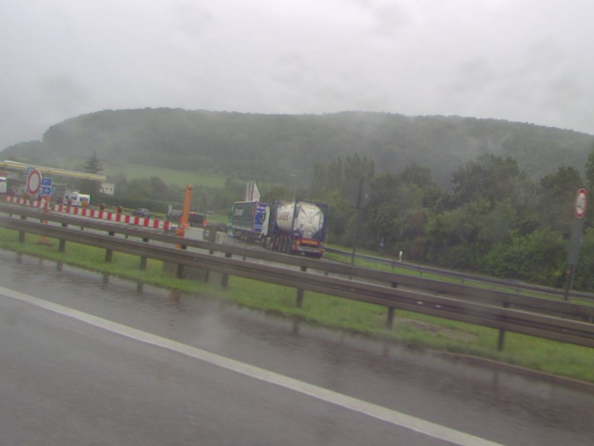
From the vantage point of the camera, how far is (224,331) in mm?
8221

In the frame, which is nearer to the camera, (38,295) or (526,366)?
(526,366)

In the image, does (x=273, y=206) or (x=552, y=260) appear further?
(x=552, y=260)

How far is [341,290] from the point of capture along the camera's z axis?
10157mm

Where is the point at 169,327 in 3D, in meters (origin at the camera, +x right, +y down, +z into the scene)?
(-1.60, 1.31, 8.04)

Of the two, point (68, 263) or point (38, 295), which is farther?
point (68, 263)

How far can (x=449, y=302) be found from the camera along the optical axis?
8726 millimetres

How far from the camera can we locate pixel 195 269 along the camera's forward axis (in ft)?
47.4

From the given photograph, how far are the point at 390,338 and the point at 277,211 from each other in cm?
3991

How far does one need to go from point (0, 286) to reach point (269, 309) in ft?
13.2

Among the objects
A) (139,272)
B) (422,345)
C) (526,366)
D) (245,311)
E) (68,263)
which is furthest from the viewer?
(68,263)

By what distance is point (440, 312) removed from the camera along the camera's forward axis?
28.8 ft

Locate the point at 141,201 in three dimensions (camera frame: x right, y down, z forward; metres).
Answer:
(-3.80, -0.51, 15.92)

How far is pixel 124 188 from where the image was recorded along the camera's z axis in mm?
16623

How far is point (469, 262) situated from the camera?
74.9 metres

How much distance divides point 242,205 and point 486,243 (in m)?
34.4

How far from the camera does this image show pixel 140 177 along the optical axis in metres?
15.9

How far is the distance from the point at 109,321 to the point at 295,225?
35.0m

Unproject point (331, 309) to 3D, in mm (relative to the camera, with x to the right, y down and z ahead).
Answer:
(751, 1774, 12659)

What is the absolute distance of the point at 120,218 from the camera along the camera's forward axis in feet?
55.0

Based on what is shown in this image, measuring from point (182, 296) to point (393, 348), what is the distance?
477cm

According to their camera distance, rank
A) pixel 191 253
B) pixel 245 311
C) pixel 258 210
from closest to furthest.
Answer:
pixel 245 311 → pixel 191 253 → pixel 258 210

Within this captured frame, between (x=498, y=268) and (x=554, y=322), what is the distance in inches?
2580
